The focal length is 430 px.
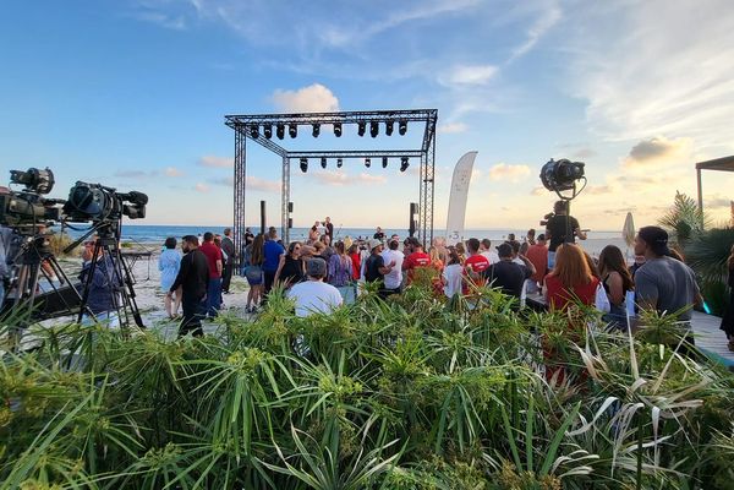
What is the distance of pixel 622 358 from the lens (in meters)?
1.46

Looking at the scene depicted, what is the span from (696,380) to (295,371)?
1240 mm

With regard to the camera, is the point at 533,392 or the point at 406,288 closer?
the point at 533,392

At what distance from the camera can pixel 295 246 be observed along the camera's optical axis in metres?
6.44

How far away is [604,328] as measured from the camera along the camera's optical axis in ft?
5.81

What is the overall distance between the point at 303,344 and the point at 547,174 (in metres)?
4.34

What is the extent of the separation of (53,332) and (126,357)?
269 mm

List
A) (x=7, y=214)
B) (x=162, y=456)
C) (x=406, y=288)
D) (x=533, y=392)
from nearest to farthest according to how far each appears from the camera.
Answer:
(x=162, y=456), (x=533, y=392), (x=406, y=288), (x=7, y=214)

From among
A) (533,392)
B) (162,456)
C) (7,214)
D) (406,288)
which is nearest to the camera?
(162,456)

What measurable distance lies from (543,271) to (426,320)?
15.5 feet

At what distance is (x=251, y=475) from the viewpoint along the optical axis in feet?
3.60

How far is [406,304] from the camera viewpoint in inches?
83.6

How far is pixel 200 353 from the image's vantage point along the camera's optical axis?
1.47 metres

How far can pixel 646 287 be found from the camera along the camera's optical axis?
3.10 m

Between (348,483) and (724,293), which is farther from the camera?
(724,293)

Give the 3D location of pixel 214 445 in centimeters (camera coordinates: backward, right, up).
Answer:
(-104, -37, -49)

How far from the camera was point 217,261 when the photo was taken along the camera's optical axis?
7000 mm

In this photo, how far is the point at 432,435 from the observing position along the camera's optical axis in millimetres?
1129

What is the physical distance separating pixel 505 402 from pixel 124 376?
1147 millimetres

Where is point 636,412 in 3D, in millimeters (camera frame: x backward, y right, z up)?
(-1220, 768, -475)

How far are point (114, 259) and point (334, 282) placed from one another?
166 inches

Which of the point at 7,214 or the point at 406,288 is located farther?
the point at 7,214

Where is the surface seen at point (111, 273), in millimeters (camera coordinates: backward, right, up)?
(-4086, -2432, -274)
